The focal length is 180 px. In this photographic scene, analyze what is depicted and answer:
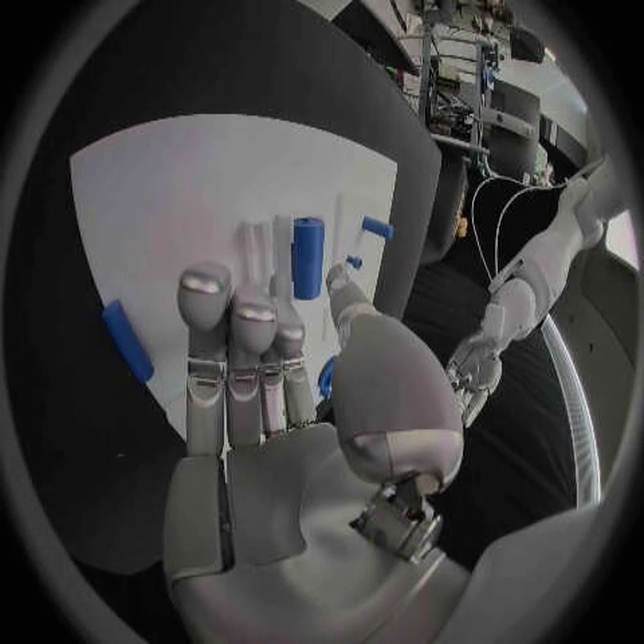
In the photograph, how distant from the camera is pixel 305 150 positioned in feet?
0.432

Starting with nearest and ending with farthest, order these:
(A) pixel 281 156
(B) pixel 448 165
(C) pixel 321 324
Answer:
(A) pixel 281 156 → (C) pixel 321 324 → (B) pixel 448 165

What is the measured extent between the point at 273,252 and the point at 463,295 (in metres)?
2.504

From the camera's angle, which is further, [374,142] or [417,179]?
[417,179]

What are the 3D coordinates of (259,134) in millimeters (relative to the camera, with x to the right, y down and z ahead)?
(-41, -108, 101)

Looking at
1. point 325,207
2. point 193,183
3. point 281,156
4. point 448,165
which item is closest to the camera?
point 193,183

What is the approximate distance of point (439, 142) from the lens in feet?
2.621

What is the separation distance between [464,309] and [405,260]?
1747 millimetres

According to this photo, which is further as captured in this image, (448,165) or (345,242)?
(448,165)

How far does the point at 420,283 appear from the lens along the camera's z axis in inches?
71.81

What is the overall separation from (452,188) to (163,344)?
158.0 cm

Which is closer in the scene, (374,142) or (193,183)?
(193,183)

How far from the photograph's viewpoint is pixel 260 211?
0.423 feet

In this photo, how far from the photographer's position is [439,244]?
1.132 metres

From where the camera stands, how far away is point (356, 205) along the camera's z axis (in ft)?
0.687

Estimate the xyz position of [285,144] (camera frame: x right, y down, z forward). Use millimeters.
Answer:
(-25, -113, 117)

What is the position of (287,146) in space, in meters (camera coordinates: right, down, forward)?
(-0.023, -0.113, 0.120)

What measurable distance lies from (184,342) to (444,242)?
1.540m

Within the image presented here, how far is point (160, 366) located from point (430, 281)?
7.854 feet

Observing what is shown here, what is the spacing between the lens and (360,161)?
0.184 m

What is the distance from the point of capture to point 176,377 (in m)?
0.125

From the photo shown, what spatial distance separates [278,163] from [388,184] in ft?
0.695

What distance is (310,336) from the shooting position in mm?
248
